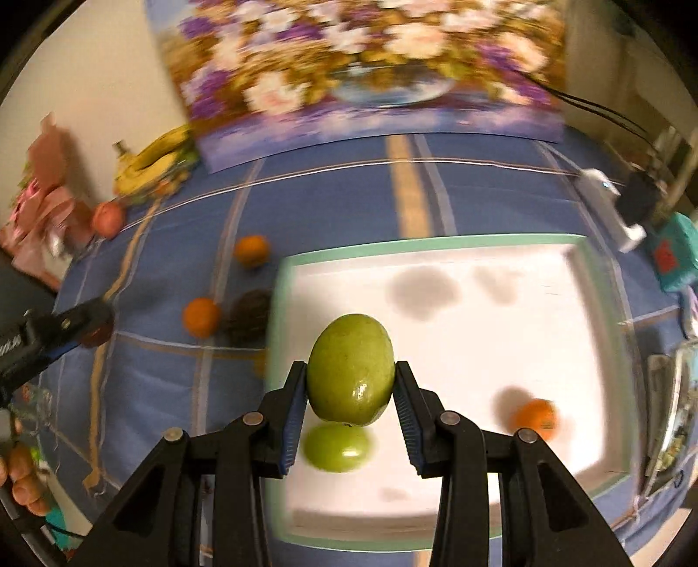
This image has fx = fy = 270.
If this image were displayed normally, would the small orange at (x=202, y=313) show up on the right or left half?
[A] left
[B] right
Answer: [A] left
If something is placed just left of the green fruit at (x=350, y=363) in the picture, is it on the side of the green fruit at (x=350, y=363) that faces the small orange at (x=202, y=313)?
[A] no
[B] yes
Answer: [B] yes
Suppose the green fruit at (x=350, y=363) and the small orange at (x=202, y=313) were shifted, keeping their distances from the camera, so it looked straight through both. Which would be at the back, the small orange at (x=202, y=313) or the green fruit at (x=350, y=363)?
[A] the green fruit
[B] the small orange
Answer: [B] the small orange
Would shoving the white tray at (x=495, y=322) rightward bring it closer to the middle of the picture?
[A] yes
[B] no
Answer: [B] no
